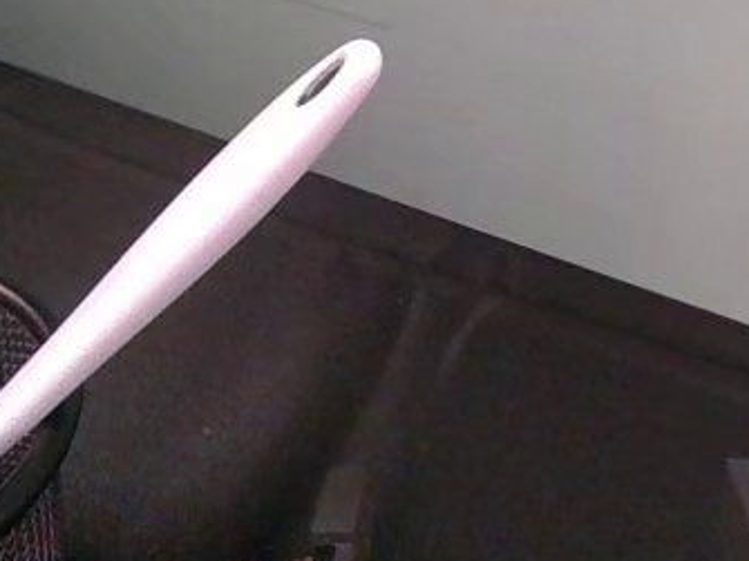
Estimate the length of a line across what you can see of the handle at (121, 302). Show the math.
Real span ≈ 1.1 cm
Endpoints: (100, 281), (145, 326)
Span in pixels = √((145 - 100)² + (326 - 281)²) = 64 px
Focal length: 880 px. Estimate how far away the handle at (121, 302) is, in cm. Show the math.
Depth = focal length · real span / span in pixels = 880 · 1.1 / 64 = 15.1 cm
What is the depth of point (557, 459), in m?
0.30
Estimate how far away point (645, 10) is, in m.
0.65
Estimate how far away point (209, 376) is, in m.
0.30
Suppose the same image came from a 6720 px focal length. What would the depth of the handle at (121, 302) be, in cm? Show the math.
Depth = focal length · real span / span in pixels = 6720 · 1.1 / 64 = 115.5 cm
